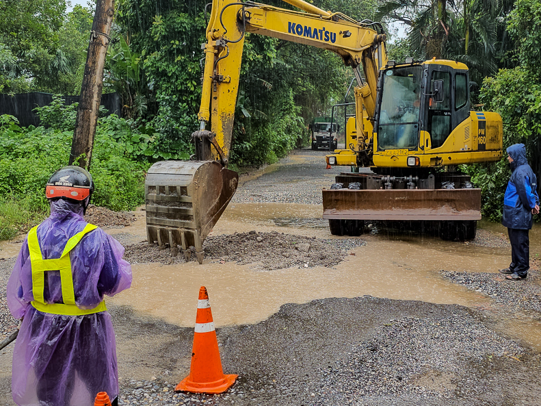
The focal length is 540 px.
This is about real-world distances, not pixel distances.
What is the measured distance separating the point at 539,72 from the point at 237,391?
32.8 feet

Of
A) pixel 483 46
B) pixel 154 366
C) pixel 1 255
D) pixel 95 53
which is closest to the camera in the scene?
pixel 154 366

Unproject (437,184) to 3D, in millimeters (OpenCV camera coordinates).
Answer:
(3162, -352, 10352)

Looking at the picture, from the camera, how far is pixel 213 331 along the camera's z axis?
4.00 m

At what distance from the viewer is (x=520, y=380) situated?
4206mm

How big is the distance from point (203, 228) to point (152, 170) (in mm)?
1144

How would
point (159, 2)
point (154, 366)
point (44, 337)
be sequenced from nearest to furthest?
point (44, 337) < point (154, 366) < point (159, 2)

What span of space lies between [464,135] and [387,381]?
673 centimetres

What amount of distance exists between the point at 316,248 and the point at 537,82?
6351 millimetres

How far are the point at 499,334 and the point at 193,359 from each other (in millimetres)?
2954

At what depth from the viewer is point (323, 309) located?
5.82 m

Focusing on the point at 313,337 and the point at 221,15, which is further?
the point at 221,15

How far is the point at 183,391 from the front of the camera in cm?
394

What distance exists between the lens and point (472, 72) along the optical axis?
776 inches

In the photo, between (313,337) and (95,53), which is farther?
(95,53)

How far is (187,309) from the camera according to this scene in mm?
5833

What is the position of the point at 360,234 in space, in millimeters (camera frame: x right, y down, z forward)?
(1678, 585, 10148)

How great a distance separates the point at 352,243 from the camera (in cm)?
926

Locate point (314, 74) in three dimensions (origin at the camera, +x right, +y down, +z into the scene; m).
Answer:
(2.02, -5.92, 25.09)

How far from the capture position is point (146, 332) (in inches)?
203

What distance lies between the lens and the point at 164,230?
8.05 metres

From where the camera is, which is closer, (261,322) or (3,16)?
(261,322)

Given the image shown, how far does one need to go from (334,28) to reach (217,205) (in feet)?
14.5
